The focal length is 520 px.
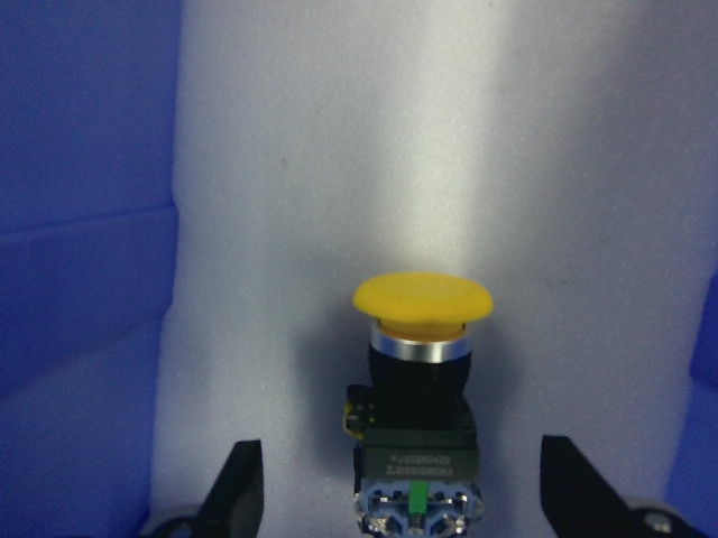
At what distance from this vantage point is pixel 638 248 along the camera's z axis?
0.536 feet

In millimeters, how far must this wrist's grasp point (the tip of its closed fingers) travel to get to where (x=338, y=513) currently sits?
40

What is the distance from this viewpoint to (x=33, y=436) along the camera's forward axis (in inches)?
4.40

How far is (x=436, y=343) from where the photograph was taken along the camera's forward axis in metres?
0.138

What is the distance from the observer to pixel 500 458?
176 mm

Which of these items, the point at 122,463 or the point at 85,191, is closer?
the point at 85,191

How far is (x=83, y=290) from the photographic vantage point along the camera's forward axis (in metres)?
0.120

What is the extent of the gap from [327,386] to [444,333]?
0.169 ft

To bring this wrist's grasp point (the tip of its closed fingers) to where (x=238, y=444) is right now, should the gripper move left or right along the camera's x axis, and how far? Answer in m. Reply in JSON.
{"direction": "left", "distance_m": 0.046}

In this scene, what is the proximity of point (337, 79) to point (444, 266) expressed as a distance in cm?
6.7

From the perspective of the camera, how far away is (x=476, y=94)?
0.519 feet

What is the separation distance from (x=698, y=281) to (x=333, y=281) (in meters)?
0.116

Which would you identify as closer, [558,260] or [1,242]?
[1,242]

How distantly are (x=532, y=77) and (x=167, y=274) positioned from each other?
0.127 metres

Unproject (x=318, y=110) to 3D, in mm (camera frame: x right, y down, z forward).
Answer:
(-13, -49, 160)

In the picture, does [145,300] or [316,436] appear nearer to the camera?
[145,300]

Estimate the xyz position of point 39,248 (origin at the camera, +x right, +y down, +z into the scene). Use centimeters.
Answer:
(-6.4, -0.4, 10.3)

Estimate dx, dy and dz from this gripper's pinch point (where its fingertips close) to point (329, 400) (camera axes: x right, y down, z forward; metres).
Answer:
(-0.022, -0.013, 0.015)

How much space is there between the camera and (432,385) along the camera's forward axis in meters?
0.142

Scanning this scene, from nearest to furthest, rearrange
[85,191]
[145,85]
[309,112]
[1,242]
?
[1,242]
[85,191]
[145,85]
[309,112]

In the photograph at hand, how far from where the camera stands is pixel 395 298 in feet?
0.478

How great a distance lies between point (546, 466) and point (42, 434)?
0.126m

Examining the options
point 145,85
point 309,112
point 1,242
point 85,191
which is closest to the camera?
point 1,242

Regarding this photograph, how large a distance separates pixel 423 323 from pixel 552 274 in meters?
0.052

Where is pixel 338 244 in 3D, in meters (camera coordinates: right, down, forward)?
(-0.007, -0.008, 0.166)

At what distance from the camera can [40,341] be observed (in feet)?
0.352

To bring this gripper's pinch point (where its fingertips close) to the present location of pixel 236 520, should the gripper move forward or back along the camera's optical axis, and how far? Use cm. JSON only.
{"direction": "back", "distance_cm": 4.1}
